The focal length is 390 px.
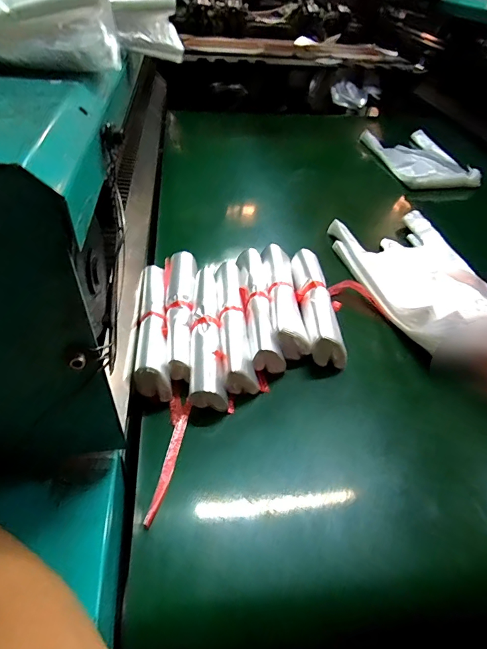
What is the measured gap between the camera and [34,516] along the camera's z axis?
0.299 m

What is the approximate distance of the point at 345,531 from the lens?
39.4cm

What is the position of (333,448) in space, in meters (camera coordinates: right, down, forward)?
(0.108, 0.148, 0.461)

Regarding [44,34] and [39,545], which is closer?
[44,34]

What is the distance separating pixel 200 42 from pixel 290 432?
1.538 m

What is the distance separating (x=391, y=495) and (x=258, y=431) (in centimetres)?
16.2

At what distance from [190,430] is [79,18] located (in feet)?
1.277

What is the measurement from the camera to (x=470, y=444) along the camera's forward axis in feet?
1.507

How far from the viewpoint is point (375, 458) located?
450 millimetres

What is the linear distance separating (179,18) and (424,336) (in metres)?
1.772

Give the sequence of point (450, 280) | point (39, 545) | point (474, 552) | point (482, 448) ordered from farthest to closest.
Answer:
point (450, 280)
point (482, 448)
point (474, 552)
point (39, 545)

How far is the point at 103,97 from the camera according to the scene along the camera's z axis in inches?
10.86

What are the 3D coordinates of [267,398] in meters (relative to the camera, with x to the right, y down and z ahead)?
(0.031, 0.096, 0.498)

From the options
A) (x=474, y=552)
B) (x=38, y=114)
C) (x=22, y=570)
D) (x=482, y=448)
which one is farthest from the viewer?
(x=482, y=448)

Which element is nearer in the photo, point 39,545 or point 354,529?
point 39,545

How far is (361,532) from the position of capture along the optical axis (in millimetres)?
394

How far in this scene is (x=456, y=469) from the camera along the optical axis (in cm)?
44.0

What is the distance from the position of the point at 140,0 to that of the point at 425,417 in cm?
54.3

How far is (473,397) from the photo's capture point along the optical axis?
501 millimetres

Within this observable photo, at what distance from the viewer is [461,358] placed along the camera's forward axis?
52.4 centimetres

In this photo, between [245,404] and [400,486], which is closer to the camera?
[400,486]

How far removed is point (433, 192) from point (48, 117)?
94.0 centimetres

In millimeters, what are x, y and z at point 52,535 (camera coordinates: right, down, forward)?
(-146, 162, 296)
